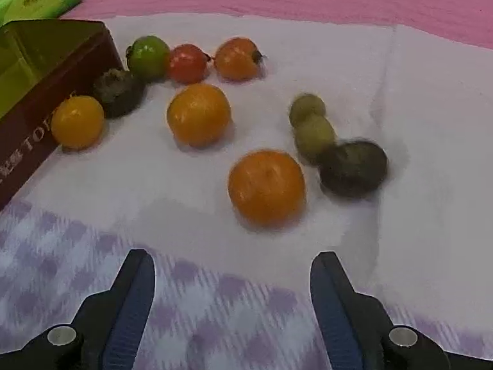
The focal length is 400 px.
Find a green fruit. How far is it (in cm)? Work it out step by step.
Pixel: (149, 53)
Opposite edges: (142, 80), (151, 35)
Apparent size = sqrt((151 - 142)**2 + (80 - 35)**2) = 46 px
Real size ~ 3.6 cm
Distance from the camera = focal length * real size / apparent size = 400 * 3.6 / 46 = 31.3 cm
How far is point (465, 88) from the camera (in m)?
0.25
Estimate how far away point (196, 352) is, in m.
0.16
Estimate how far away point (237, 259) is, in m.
0.19
